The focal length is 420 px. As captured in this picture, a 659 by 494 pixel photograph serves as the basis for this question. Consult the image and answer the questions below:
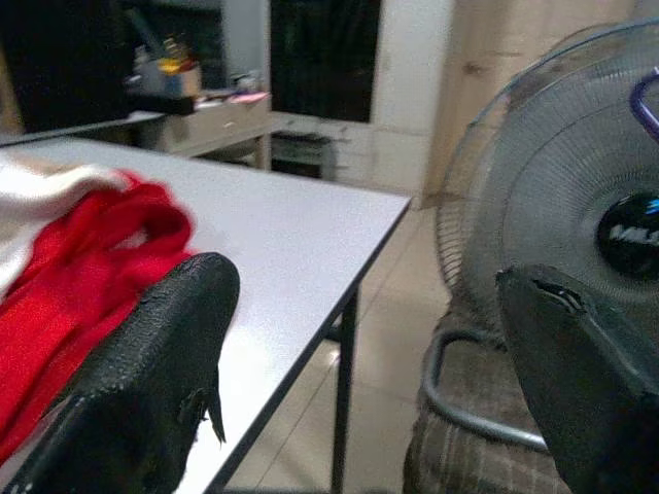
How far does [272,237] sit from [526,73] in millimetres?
363

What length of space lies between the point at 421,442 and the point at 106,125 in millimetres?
901

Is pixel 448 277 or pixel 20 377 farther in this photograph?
pixel 448 277

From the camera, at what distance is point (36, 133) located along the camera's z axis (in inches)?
32.68

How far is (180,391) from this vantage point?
69mm

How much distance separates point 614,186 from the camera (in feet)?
1.516

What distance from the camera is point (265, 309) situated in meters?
0.350

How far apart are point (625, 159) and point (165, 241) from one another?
1.594 feet

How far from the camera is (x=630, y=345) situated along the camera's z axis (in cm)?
6.3

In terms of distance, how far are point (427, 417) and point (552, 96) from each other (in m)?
0.452

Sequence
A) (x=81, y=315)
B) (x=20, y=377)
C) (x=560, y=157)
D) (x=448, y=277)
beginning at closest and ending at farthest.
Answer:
(x=20, y=377), (x=81, y=315), (x=560, y=157), (x=448, y=277)

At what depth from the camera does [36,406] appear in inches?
7.30

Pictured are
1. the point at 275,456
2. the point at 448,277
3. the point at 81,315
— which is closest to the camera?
the point at 81,315

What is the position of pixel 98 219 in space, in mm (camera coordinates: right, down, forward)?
(-179, -21, 322)

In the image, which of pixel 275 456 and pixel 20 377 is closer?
pixel 20 377

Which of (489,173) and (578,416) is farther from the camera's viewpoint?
(489,173)

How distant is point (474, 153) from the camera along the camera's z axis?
550mm

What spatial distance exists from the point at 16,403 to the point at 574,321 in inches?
8.29

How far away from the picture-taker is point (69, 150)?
30.49 inches

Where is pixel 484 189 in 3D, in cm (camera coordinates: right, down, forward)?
(19.7, -7.4, 54.2)

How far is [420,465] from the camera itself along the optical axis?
56.9cm

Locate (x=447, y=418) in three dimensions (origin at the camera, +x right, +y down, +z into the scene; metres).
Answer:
(0.164, 0.244, 0.595)
